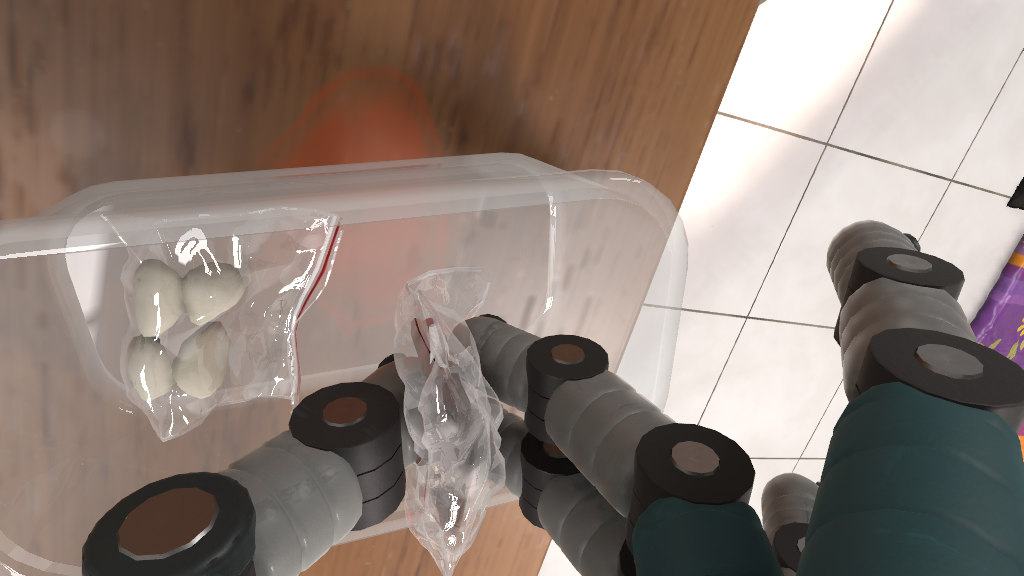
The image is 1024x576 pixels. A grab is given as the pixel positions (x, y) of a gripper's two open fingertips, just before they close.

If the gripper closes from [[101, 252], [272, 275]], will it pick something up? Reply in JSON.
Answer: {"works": true}

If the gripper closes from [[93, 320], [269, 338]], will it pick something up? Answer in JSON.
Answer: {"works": true}

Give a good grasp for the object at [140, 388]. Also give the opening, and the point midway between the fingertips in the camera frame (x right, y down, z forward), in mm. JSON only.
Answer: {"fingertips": [[90, 293], [285, 304]], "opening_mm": 47, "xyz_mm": [-87, 3, 167]}

